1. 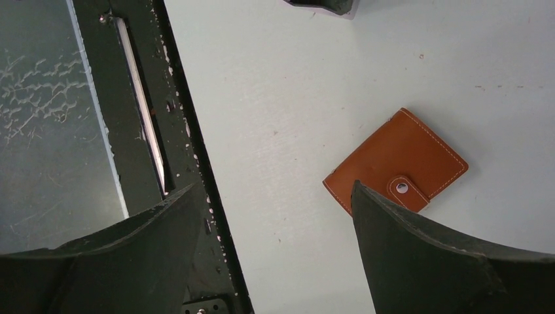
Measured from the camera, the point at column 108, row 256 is 65mm away.
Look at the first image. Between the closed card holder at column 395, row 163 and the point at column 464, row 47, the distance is 125mm.
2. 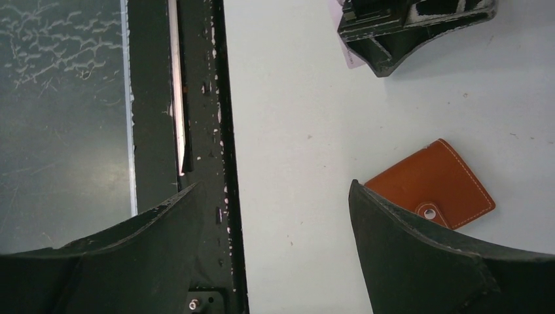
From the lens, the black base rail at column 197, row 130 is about 339mm away.
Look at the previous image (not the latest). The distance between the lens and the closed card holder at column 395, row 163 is 253mm.
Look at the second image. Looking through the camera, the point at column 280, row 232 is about 312mm away.
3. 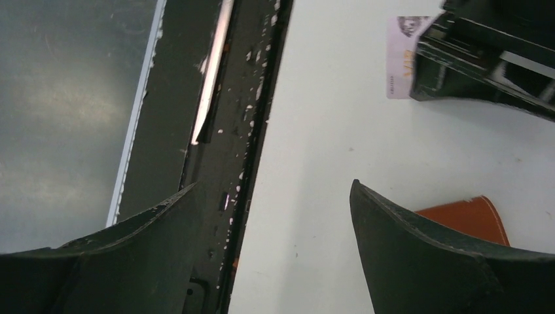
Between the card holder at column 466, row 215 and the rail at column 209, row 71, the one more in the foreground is the card holder.
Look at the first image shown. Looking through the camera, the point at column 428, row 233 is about 83mm away.
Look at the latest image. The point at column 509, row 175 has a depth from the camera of 272mm.
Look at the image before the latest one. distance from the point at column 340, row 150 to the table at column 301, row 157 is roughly 44mm
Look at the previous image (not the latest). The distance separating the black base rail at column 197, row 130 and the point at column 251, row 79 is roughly 89mm.
